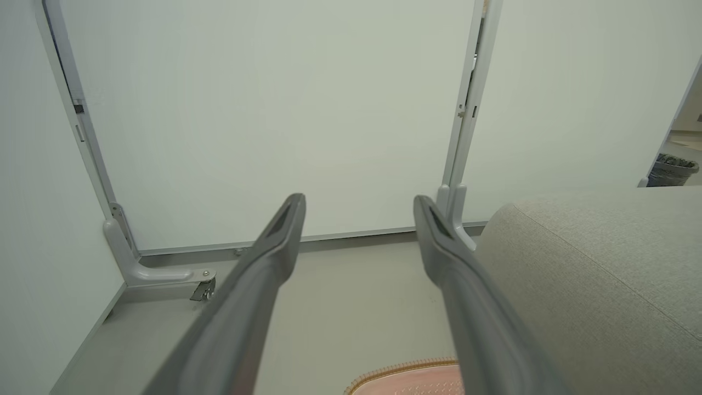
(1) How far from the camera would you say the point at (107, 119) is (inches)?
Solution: roughly 24.2 inches
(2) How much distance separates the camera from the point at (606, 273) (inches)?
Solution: roughly 15.8 inches
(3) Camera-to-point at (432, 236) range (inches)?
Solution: roughly 3.3 inches
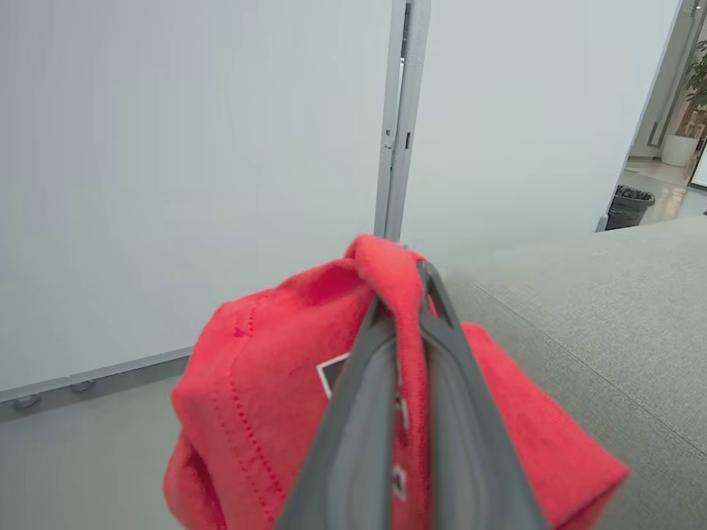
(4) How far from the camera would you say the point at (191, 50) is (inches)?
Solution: roughly 21.7 inches
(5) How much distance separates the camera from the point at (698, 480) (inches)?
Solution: roughly 11.1 inches
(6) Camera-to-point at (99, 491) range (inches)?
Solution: roughly 23.1 inches
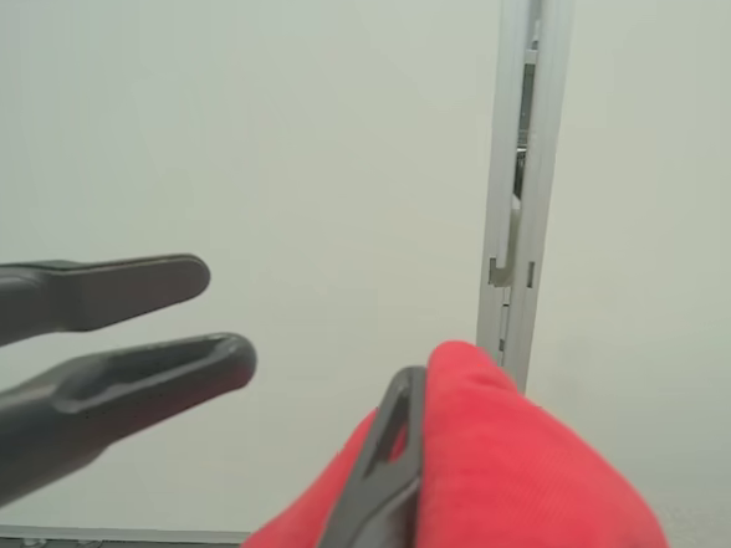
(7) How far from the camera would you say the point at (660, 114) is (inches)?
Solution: roughly 29.4 inches
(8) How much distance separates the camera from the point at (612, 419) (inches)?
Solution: roughly 32.4 inches
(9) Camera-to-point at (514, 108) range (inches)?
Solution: roughly 30.1 inches
